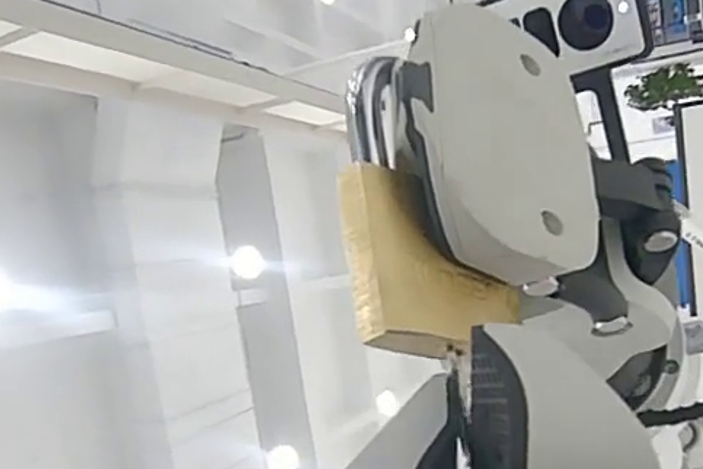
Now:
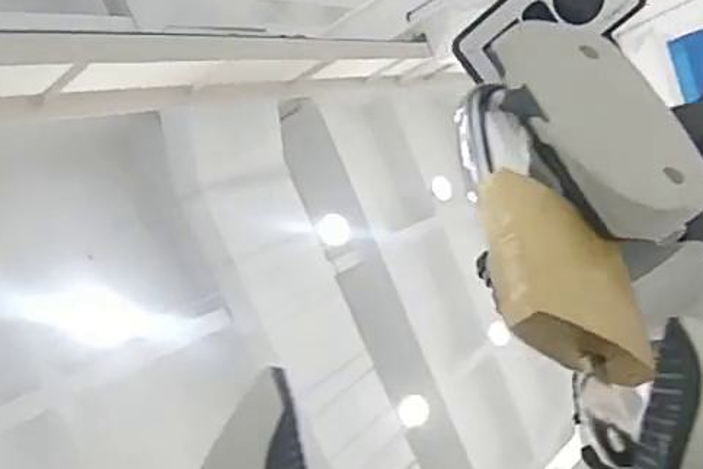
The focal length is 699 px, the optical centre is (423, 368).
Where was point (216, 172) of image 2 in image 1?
[140, 174]
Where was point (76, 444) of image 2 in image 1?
out of view
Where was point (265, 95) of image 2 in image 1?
[213, 114]
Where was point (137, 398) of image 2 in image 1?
out of view
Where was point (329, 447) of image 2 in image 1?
out of view
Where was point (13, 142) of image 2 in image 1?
out of view
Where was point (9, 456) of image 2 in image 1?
out of view
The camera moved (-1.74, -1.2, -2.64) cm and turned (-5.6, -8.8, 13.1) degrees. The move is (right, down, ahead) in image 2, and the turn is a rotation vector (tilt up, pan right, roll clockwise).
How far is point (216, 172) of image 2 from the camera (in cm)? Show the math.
Same point in image 1: (140, 174)
Lens distortion: small
With the camera's turn undone = (140, 174) rotated by (5.6, 8.8, -13.1) degrees = (209, 168)
Shift in x = 209 - 216 = -7 px, too small to triangulate
Estimated depth: about 366.9 cm
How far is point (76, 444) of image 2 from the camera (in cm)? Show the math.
Same point in image 1: out of view, so can't triangulate
Estimated depth: about 302.1 cm
